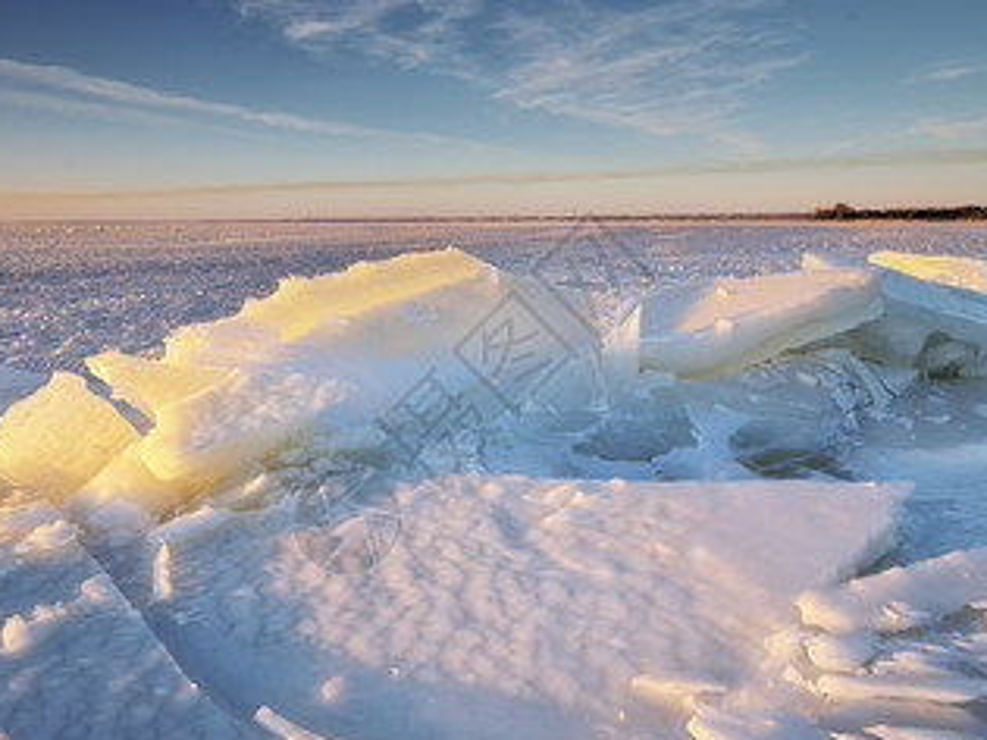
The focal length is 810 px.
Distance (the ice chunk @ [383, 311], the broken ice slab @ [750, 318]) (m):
1.44
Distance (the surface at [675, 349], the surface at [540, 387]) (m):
0.61
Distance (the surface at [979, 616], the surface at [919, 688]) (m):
0.30
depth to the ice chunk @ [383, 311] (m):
2.83
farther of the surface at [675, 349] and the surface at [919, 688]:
surface at [675, 349]
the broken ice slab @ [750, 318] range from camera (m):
3.17
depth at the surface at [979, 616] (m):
1.58
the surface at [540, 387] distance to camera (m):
2.97
